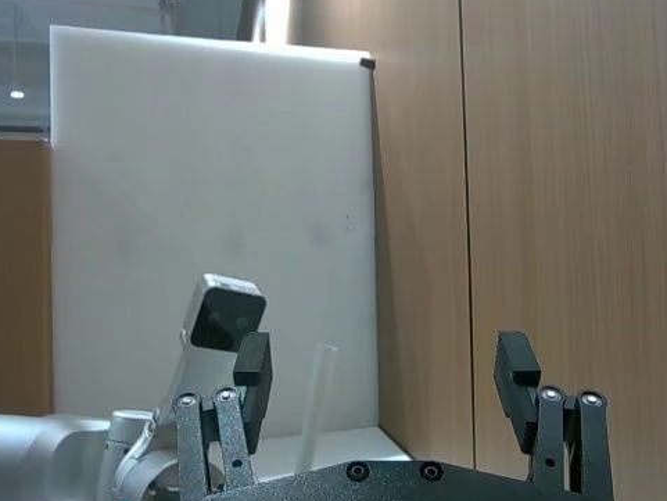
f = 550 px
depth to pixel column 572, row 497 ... 10.8 cm
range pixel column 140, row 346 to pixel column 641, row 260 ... 72.6 cm
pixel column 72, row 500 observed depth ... 43.8 cm
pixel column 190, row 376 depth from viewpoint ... 35.7 cm
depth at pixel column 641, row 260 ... 38.4 cm
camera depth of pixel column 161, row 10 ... 319.2 cm
